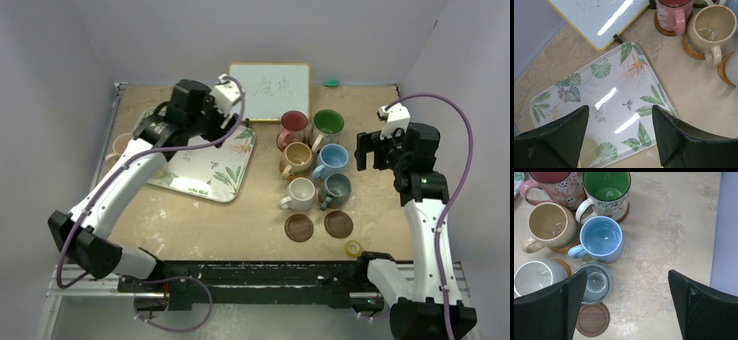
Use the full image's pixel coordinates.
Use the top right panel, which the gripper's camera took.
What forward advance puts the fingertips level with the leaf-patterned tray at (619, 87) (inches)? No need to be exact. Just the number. 8
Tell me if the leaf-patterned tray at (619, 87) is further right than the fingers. No.
